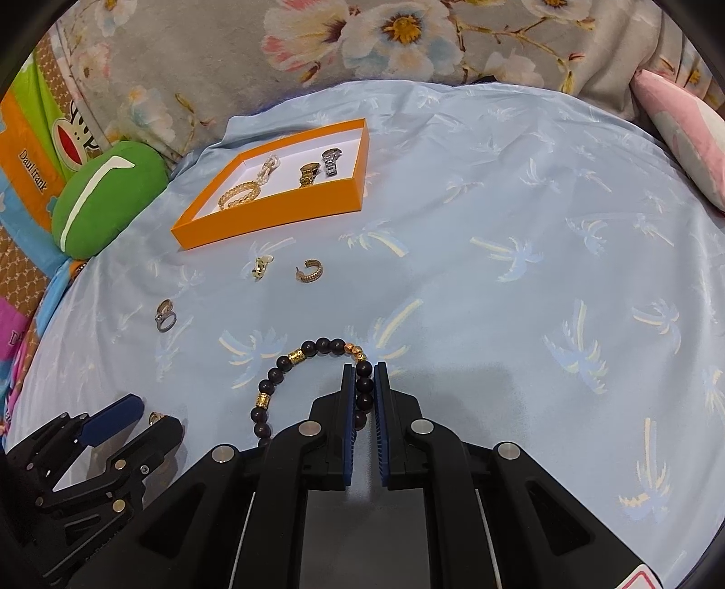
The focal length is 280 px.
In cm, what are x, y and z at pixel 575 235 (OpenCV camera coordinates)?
(15.6, -5.1, 16.0)

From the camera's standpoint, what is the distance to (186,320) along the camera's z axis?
7.39 inches

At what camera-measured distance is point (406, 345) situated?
5.44 inches

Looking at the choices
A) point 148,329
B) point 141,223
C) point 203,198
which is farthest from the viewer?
point 141,223

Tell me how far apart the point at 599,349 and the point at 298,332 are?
0.555ft

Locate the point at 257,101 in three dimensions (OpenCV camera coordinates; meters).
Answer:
(-0.223, -0.426, 0.442)

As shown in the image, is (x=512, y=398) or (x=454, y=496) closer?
(x=454, y=496)

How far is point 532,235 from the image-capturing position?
0.167 metres

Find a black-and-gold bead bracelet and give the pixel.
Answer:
(290,364)

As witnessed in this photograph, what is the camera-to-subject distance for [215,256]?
0.236 metres

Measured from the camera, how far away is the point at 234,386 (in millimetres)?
143

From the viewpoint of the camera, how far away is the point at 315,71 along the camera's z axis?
15.46 inches

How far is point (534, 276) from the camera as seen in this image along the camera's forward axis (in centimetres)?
14.7

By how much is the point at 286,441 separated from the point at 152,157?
755mm

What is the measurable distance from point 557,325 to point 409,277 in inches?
3.57

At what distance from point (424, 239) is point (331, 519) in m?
0.173

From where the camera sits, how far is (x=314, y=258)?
19.8 centimetres
